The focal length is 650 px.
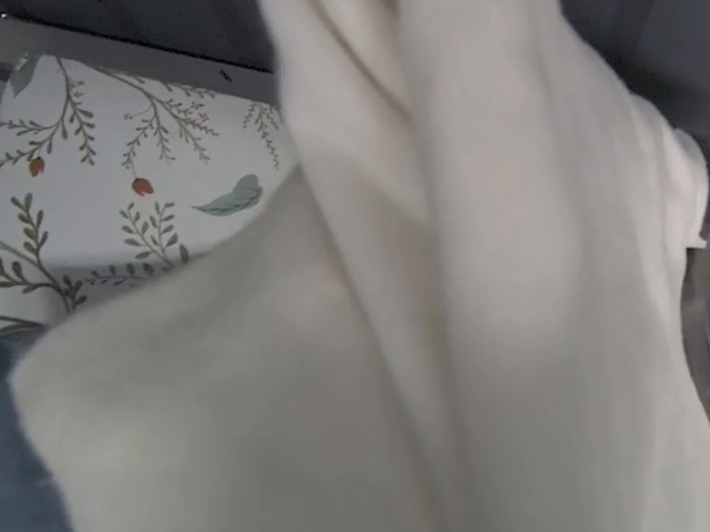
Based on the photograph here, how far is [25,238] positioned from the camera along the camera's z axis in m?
0.320

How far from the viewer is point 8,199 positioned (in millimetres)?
326

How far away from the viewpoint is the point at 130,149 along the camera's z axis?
1.061ft

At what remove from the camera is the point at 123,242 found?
12.26 inches

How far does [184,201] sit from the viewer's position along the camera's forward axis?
0.312 meters

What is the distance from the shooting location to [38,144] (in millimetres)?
331

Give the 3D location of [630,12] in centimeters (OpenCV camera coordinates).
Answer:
(10.1, -8.9, 22.7)

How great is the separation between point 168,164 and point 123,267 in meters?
0.045

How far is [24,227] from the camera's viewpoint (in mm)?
321

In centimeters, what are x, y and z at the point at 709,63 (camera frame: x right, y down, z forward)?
(13.9, -7.7, 23.5)

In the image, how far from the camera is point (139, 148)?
12.70 inches
